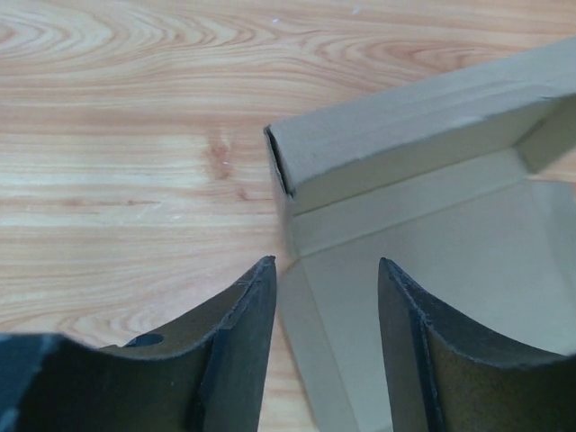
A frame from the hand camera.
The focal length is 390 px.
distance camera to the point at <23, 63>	0.295 m
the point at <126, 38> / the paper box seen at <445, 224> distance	0.274 m
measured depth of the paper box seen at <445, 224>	0.283 m
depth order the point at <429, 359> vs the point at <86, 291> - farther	the point at <86, 291>
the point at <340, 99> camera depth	0.296 m
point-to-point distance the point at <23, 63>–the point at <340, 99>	0.227 m
